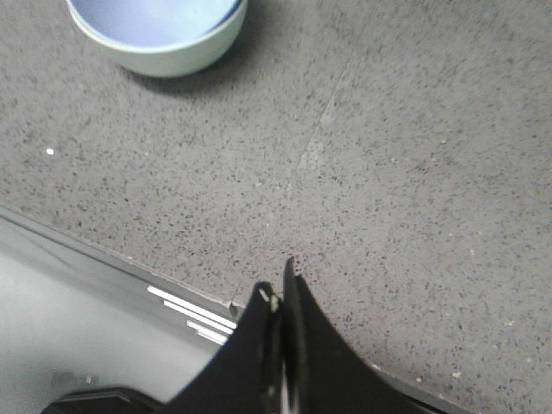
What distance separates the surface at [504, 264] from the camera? The camera is 0.279 m from the surface at [504, 264].
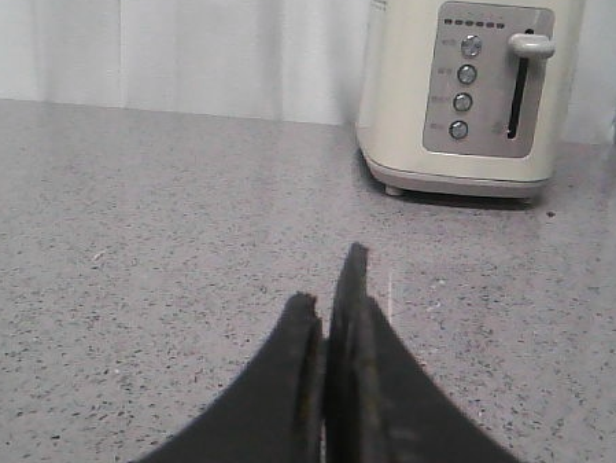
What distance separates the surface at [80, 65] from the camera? The camera is 0.748 m from the surface at [80, 65].
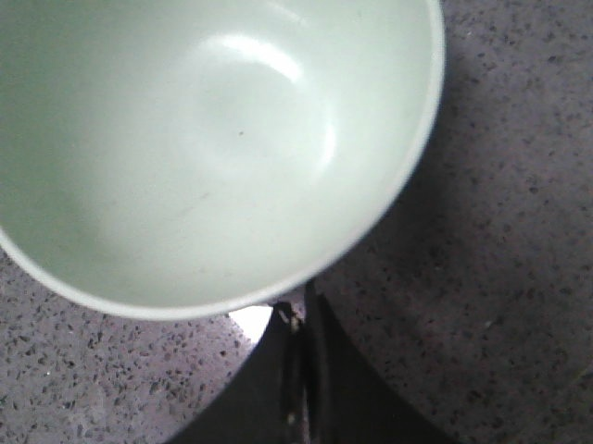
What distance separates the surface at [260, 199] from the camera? The camera is 0.163 m from the surface at [260, 199].
